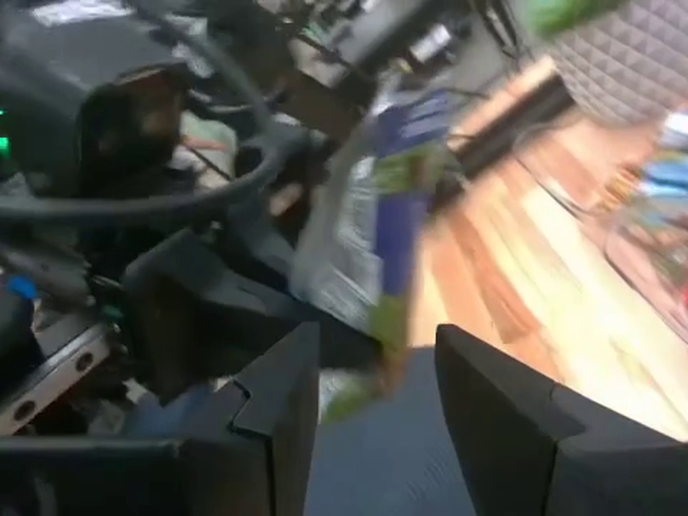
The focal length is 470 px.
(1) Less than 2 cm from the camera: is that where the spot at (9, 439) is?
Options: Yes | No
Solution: No
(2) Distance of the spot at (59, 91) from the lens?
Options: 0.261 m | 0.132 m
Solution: 0.132 m
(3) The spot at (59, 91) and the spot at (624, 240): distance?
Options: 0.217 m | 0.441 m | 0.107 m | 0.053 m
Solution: 0.441 m
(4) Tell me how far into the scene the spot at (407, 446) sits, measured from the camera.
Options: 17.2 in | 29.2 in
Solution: 17.2 in
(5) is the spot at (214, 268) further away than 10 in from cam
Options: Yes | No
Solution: No
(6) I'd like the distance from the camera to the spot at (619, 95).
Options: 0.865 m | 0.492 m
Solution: 0.492 m
